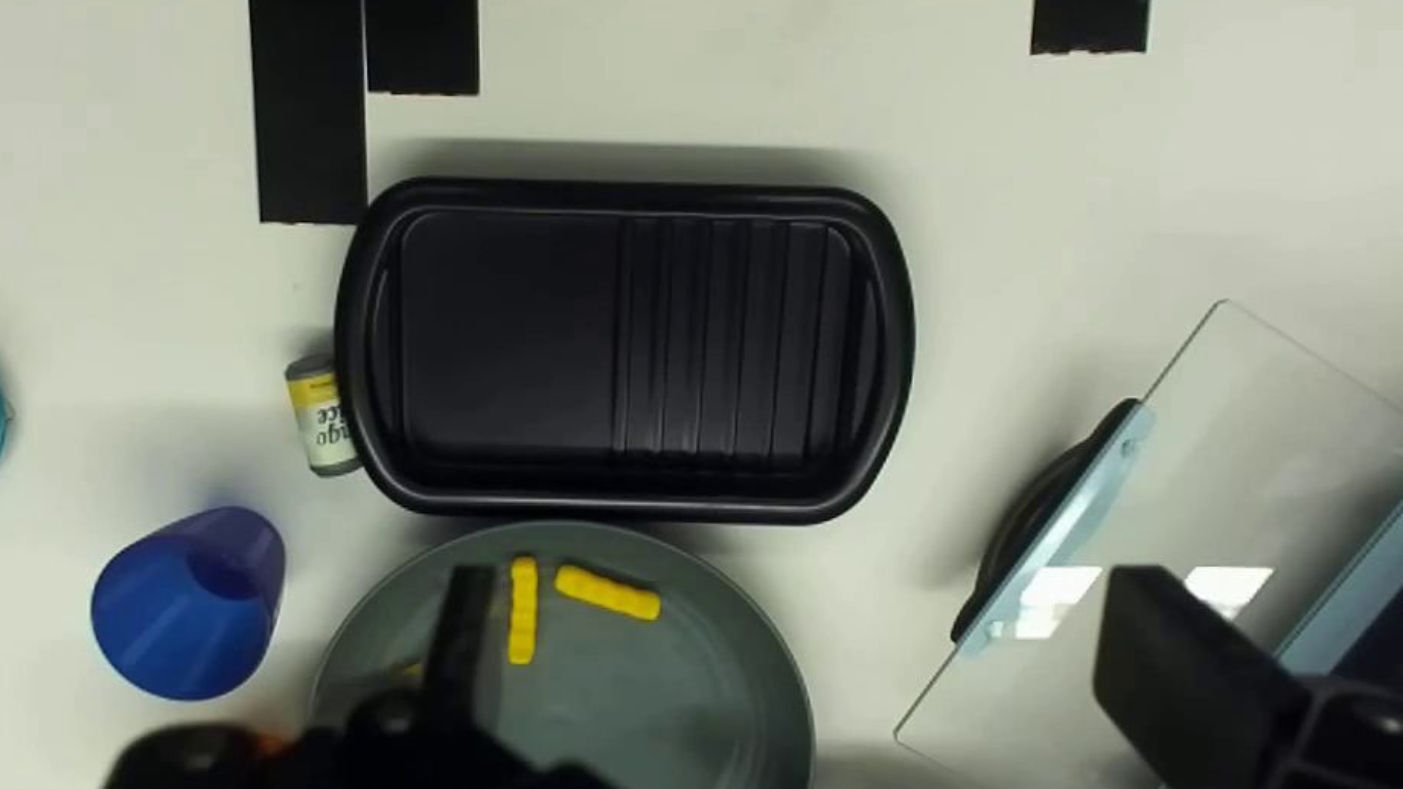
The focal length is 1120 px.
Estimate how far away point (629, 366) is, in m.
0.534
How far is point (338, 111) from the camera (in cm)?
50.5
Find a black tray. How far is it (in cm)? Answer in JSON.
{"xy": [625, 344], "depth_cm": 53.0}
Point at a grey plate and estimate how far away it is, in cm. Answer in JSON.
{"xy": [658, 698], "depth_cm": 58.1}
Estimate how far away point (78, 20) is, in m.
0.496
